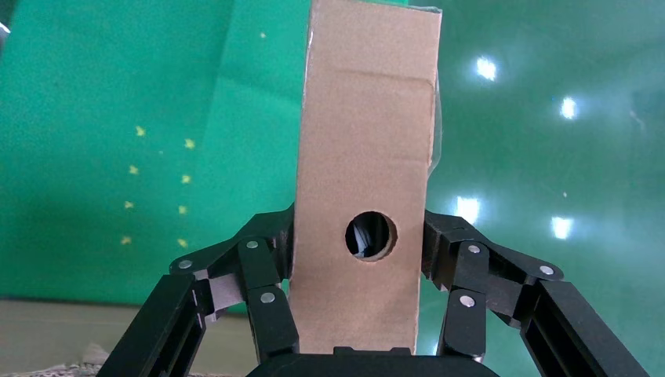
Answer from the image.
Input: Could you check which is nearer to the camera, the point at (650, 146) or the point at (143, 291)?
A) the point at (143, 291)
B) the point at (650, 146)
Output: A)
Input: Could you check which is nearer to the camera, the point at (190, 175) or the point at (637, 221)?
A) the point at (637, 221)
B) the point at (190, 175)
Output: B)
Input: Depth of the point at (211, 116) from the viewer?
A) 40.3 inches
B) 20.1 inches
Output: B)
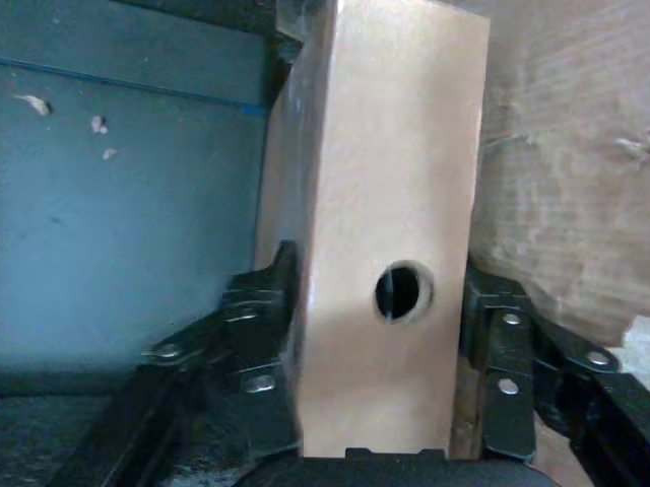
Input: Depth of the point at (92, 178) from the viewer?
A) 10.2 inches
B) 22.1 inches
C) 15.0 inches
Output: A)
